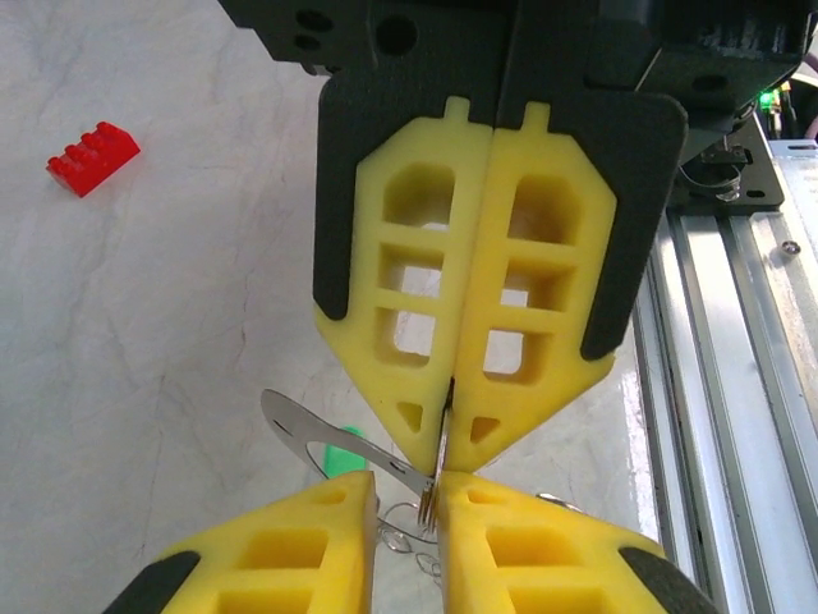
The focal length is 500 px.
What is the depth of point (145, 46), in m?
0.52
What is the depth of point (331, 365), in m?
0.30
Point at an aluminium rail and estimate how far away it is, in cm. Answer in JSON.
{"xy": [729, 333], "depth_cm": 28.2}
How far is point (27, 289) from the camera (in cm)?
35.7
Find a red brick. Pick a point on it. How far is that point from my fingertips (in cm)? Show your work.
Where the fingertips would meet: at (406, 498), depth ≈ 9.3 cm
Red brick: at (92, 156), depth ≈ 40.4 cm
Forward = object depth - fingertip depth = 40.4 - 9.3 = 31.1 cm
Right of the fingertips ≈ -25.2 cm
Down from the fingertips ≈ -15.9 cm
Straight-line distance = √(forward² + right² + down²) = √(31.1² + (-25.2)² + (-15.9)²) = 43.1 cm
